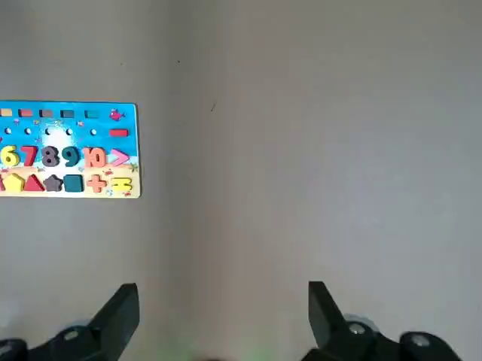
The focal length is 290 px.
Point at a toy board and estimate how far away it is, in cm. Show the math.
Location: (74, 150)
Edge pixels: (69, 196), (71, 102)
Apparent size = sqrt((71 - 69)^2 + (196 - 102)^2) = 94 px
Physical size: about 17.7 cm
Depth = focal length * physical size / apparent size = 290 * 17.7 / 94 = 54.6 cm
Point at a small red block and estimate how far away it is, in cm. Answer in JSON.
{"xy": [114, 131], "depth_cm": 53.5}
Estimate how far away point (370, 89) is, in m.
0.52
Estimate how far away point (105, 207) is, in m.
0.57
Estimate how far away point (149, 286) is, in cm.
60.0
